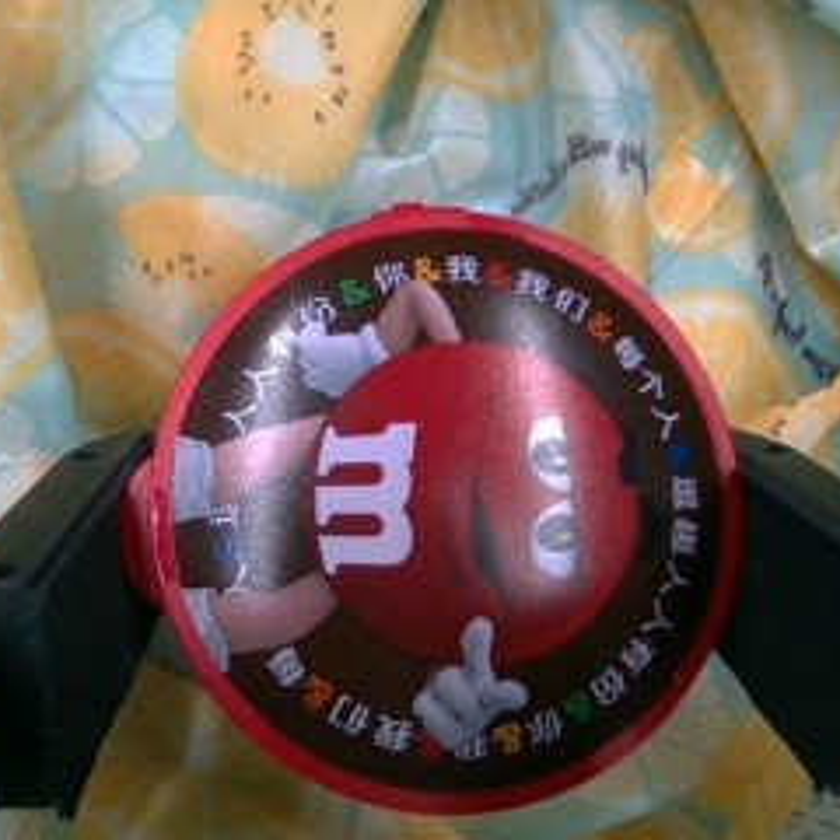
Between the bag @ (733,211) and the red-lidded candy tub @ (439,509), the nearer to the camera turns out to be the red-lidded candy tub.
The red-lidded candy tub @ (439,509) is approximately 0.065 m in width.
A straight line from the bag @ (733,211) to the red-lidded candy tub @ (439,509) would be 0.122 m long.
